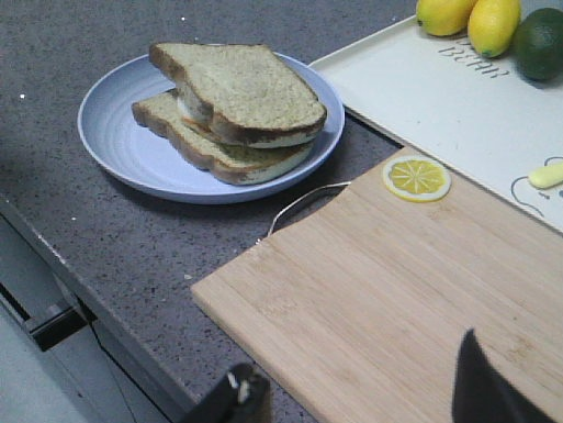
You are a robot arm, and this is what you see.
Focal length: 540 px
**Hey, can you tell me if the sandwich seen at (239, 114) is wider than 11 cm?**
Yes.

**Image-space vertical direction needed to move the sandwich onto the cutting board seen at (355, 304): up or down?**
Down.

**Compared with the cutting board seen at (355, 304), is the tray seen at (462, 107) farther from the camera or closer to it?**
Farther.

**Where is the plate seen at (139, 158) relative to the tray seen at (462, 107) in the image, left or right?**
Left.

**As the camera sees it, how much left or right, up or down, and forward or back does the cutting board seen at (355, 304) need to travel to get to the plate seen at (139, 158)?**
Left by 18.3 cm; up by 11.5 cm; forward by 10.0 cm.

**The sandwich seen at (239, 114) needs to end up where the tray seen at (462, 107) is; how far left/right, up/down and forward/back should it go by the camera's axes?**
Right by 20.4 cm; up by 4.4 cm; forward by 14.4 cm.

